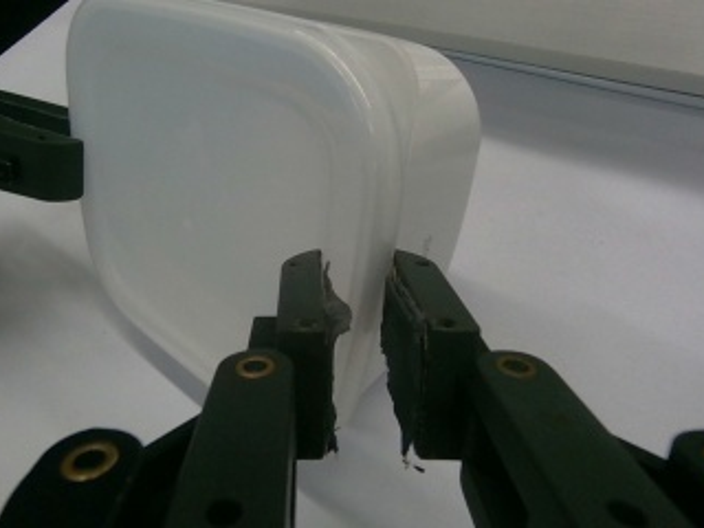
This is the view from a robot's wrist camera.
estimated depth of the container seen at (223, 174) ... 5 inches
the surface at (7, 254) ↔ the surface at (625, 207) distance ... 12 inches
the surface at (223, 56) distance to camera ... 4 inches
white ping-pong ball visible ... no
